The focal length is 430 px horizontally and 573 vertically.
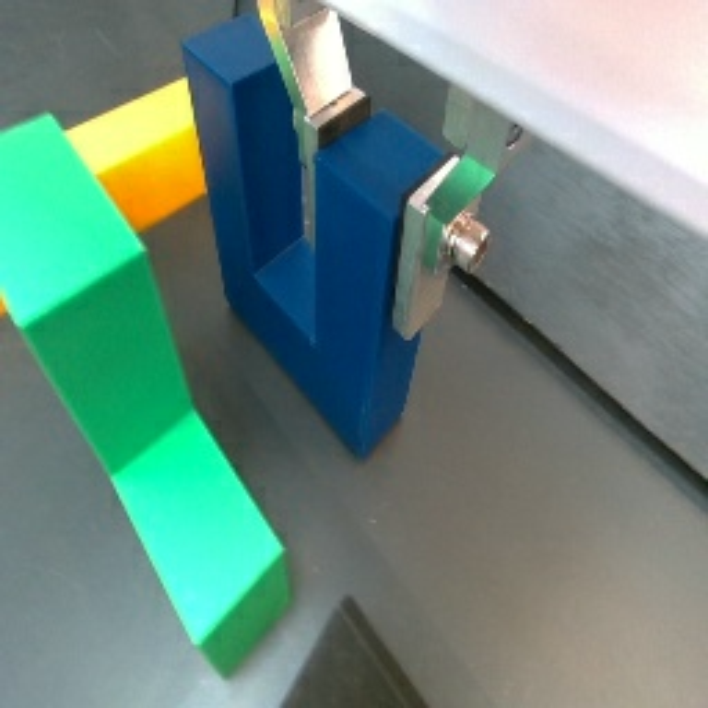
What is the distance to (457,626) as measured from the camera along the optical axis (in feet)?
0.540

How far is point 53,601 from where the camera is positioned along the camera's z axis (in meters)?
0.161

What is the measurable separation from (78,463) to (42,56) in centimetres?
20.4

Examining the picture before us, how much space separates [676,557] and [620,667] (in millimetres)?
49

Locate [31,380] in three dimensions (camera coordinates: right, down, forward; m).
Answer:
(-0.150, 0.008, 0.205)

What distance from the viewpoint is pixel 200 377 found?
211 mm

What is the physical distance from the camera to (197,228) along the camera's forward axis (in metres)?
0.261

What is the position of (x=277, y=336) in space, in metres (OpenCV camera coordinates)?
(-0.033, -0.008, 0.215)

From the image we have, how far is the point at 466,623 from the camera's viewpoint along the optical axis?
6.51 inches

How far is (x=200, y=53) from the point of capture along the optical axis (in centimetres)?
16.6

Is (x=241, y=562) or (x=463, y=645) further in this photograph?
(x=463, y=645)

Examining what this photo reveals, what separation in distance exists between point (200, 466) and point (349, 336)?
0.065 m

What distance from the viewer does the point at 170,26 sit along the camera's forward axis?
1.002 ft

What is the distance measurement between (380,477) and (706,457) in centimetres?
14.4

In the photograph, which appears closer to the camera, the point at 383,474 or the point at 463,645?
the point at 463,645

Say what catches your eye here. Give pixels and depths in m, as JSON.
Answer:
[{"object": "green stepped block", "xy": [125, 388], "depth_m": 0.124}]

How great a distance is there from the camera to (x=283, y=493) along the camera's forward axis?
186 millimetres
